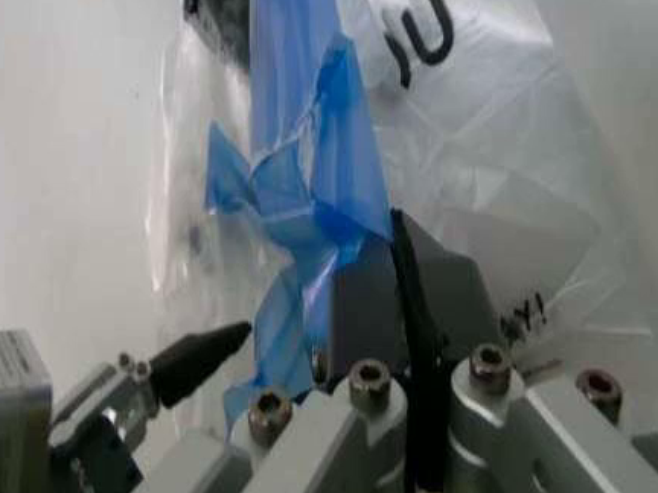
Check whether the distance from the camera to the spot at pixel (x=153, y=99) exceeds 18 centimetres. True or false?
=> True
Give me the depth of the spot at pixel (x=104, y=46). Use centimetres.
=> ~41.8 centimetres
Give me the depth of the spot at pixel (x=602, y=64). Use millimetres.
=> ~287 millimetres
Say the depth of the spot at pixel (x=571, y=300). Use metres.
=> ~0.268 metres
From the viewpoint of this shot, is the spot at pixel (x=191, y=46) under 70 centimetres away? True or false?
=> True
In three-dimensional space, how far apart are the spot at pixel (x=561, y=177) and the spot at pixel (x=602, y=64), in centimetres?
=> ~7.2 centimetres
